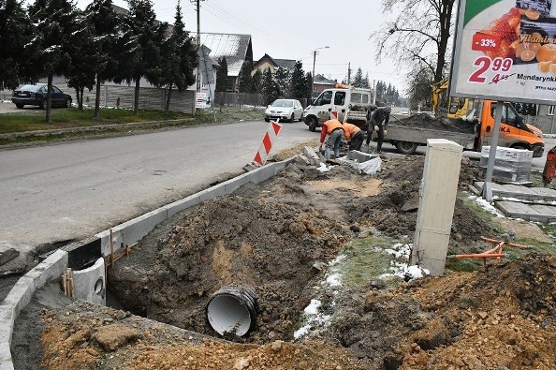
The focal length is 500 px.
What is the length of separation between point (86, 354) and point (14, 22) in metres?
14.1

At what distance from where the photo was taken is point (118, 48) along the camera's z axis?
960 inches

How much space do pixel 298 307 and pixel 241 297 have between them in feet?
2.10

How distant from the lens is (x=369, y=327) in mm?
4075

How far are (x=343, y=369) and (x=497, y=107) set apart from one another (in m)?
7.91

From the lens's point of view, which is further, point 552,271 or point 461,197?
point 461,197

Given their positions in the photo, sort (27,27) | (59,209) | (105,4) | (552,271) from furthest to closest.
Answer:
(105,4), (27,27), (59,209), (552,271)

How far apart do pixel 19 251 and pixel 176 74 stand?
25.7 metres

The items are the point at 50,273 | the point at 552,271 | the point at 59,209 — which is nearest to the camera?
the point at 552,271

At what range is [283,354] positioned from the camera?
3.68 metres

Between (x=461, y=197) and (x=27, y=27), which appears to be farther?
(x=27, y=27)

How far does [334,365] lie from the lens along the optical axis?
3.51 metres

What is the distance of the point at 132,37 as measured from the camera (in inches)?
975

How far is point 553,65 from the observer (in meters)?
9.37

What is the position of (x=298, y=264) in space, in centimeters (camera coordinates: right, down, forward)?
(25, 101, 631)

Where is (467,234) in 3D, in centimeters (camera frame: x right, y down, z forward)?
(262, 69, 694)

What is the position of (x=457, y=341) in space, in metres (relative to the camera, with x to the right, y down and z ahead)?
(1.28, 1.11, 3.58)

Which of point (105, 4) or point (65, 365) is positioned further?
point (105, 4)

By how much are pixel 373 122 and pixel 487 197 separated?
9353mm

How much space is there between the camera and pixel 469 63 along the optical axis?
9.34 m

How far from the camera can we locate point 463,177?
11.9 meters

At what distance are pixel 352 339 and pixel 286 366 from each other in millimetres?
700

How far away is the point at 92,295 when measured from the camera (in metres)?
5.26
